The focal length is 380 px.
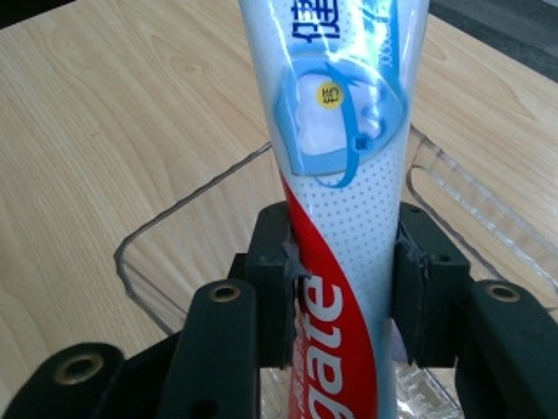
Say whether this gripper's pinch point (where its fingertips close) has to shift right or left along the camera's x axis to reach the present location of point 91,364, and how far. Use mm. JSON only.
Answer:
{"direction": "left", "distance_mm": 45}

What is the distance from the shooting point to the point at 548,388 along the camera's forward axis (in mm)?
46

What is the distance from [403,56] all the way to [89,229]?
218mm

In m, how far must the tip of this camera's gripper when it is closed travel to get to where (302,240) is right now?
0.030

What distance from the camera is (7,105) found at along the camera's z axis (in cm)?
30.4

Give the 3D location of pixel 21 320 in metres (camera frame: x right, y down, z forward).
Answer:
(-0.136, 0.059, 0.211)

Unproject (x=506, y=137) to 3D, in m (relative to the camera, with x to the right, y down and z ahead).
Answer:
(0.157, -0.050, 0.249)

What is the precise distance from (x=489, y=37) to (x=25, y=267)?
4.751 ft

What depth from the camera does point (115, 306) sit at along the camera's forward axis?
210 mm

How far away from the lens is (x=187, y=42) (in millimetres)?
329

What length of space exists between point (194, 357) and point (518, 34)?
5.072ft

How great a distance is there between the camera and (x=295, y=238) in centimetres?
8.6

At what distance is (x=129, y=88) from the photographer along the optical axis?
0.304 meters

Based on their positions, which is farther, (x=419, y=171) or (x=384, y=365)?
(x=419, y=171)

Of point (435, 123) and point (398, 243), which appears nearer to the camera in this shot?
point (398, 243)

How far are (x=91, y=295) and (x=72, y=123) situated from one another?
0.142 metres

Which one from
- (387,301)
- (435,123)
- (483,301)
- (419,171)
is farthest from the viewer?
(435,123)

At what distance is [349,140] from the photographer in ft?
0.252

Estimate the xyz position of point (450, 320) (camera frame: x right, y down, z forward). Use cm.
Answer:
(3.4, 2.2, 7.3)

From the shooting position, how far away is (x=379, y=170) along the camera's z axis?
7.8 centimetres

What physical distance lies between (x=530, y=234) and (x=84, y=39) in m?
0.381

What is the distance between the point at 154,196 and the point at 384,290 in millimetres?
193

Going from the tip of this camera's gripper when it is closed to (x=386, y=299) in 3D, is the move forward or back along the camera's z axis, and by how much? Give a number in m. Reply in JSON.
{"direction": "back", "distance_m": 0.027}

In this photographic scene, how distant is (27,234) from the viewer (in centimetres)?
24.0

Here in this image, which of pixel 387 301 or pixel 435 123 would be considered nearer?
pixel 387 301

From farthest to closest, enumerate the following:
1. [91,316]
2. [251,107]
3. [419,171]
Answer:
[251,107] > [419,171] > [91,316]

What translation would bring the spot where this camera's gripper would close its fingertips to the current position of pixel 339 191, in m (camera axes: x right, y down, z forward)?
(-0.004, -0.010, -0.032)
